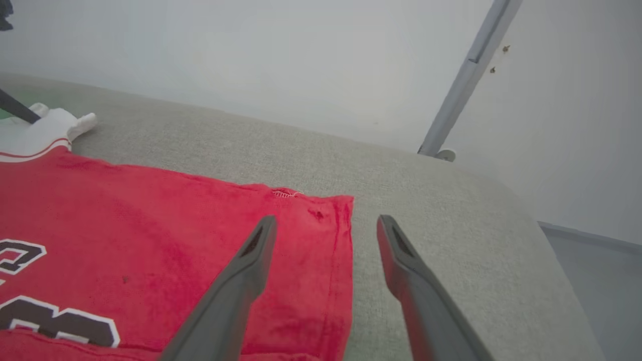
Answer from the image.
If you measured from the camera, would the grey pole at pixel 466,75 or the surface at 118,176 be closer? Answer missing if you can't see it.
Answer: surface at 118,176
